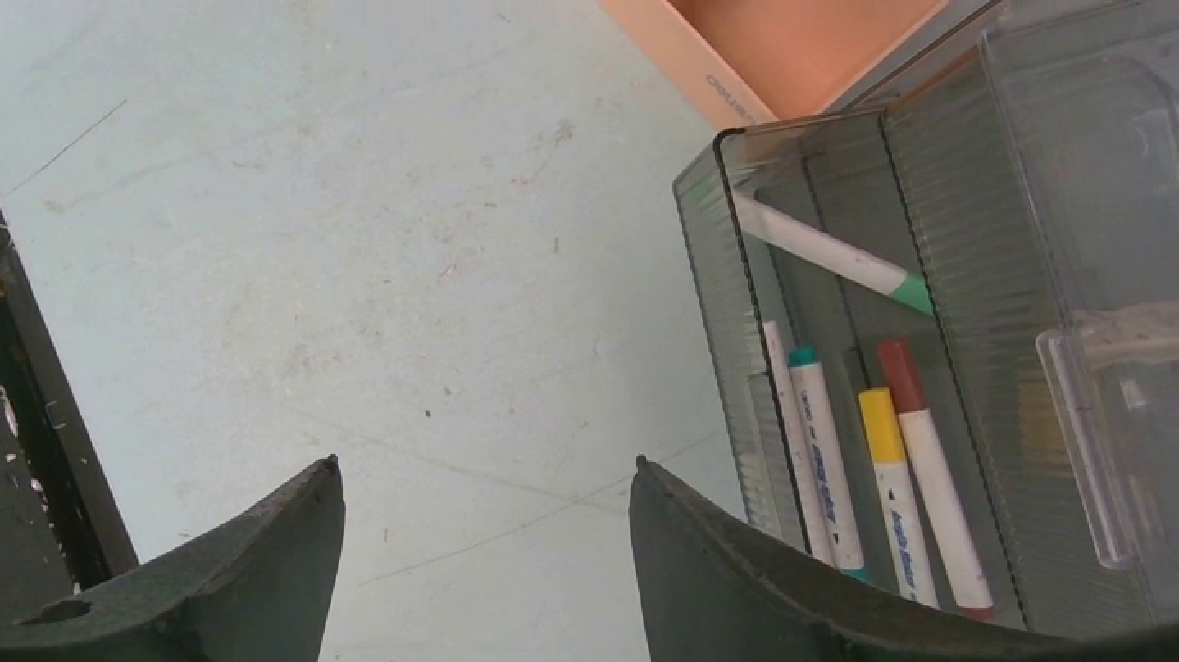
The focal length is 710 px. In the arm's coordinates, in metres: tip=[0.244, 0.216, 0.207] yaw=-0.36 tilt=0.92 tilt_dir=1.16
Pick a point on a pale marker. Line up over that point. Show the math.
Pale marker: pixel (876, 400)
Spot straight below the gripper: (462, 439)
Error right in the image ≈ 0.167 m
Error up in the image ≈ 0.018 m
Image right, in the arm's axes = (cos(yaw), sin(yaw)) = (cos(-0.36), sin(-0.36)) = (0.936, -0.352)
Image up, in the arm's axes = (-sin(yaw), cos(yaw)) = (0.352, 0.936)
Move = error right × image right + error up × image up = 0.167 × (0.936, -0.352) + 0.018 × (0.352, 0.936) = (0.163, -0.042) m
New position = tip + move = (0.244, 0.216) + (0.163, -0.042) = (0.407, 0.174) m
Length of the move = √(0.163² + (-0.042)²) = 0.168 m
Lined up before the move (within 0.02 m)? 0.168 ≥ 0.02, so no
